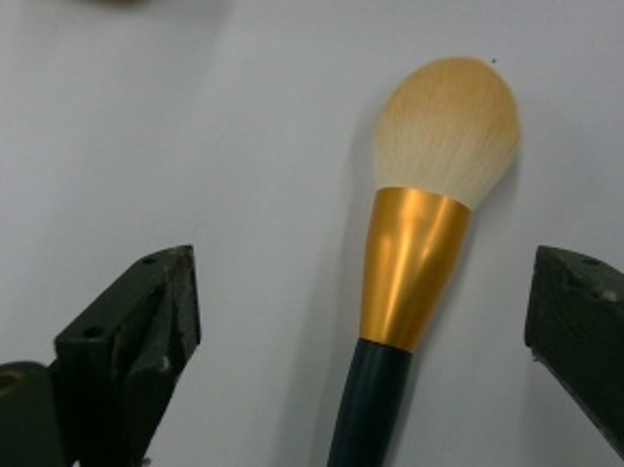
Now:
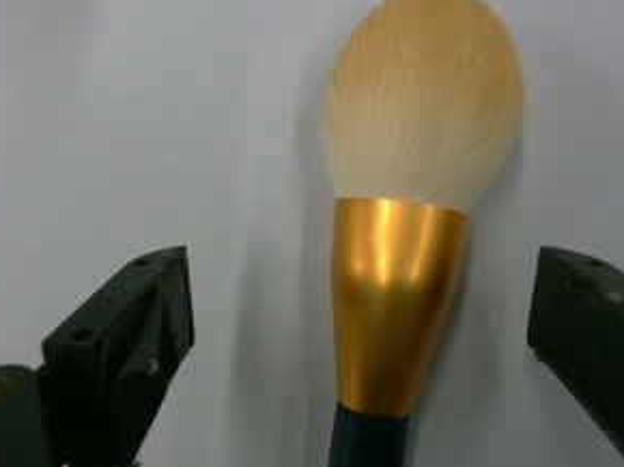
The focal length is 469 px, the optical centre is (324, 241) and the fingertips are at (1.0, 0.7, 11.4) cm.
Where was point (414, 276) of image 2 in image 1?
[427, 248]
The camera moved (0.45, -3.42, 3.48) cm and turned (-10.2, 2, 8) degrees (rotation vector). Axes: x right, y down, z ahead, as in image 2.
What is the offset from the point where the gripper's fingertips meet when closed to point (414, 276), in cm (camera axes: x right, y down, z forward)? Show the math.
In image 1: (427, 248)
Lens distortion: small
With the camera's turn undone = (427, 248) rotated by (10.2, -2, -8) degrees = (406, 151)
Parallax in y = 151 − 276 = -125 px
Pixels from centre = 151 − 241 = -90 px
Depth = (focal length × move down − pixels from centre × move ahead) / parallax = (469 × (-3.42) − (-90) × 3.48) / (-125) = (-1603.98 − (-313.2)) / (-125) = -1290.78 / (-125) = 10.3 cm
Right of the camera = (x − centre x) × depth / focal length = (414 − 324) × 10.3 / 469 = 2.0 cm
Down from the camera = (y − centre y) × depth / focal length = (276 − 241) × 10.3 / 469 = 0.8 cm
Offset = (right, down, depth) − fingertips = (2.0, 0.8, 10.3) − (1.0, 0.7, 11.4) = (1.0, 0.1, -1.1) cm
Between the fingers? yes
